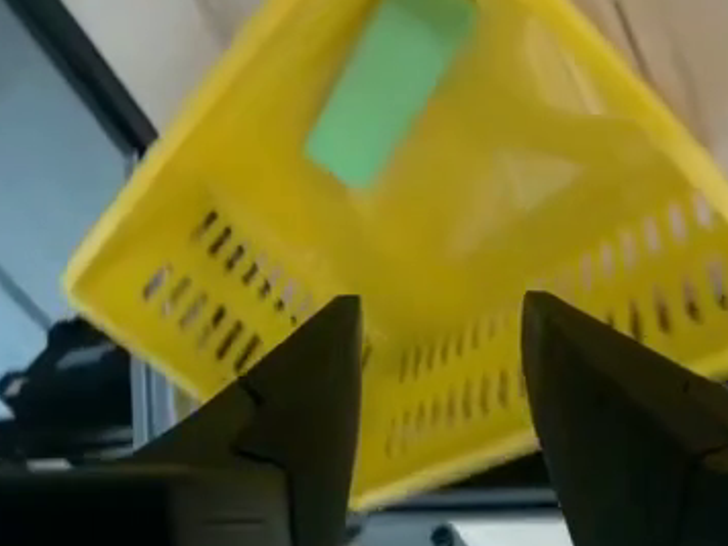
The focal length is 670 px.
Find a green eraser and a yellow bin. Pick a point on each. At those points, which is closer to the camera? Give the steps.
Green eraser: pixel (424, 15), depth ≈ 15.5 cm
Yellow bin: pixel (551, 189), depth ≈ 18.1 cm
Depths: 15.5 < 18.1
Answer: green eraser
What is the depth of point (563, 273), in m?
0.189
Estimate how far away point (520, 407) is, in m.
0.171
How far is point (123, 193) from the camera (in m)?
0.152
